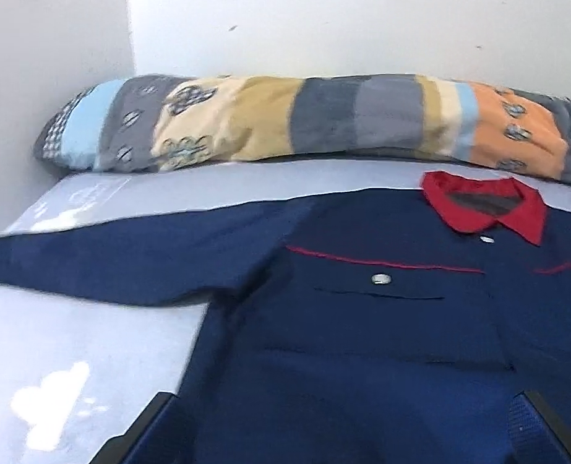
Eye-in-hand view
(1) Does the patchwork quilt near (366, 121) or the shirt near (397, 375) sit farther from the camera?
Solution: patchwork quilt
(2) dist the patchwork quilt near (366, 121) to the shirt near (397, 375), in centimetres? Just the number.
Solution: 45.7
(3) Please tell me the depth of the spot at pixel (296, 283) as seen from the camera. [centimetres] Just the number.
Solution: 33.5
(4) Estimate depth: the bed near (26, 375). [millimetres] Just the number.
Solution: 306
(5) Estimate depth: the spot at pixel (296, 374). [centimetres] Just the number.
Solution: 24.7
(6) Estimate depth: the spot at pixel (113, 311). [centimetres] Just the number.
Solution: 37.6
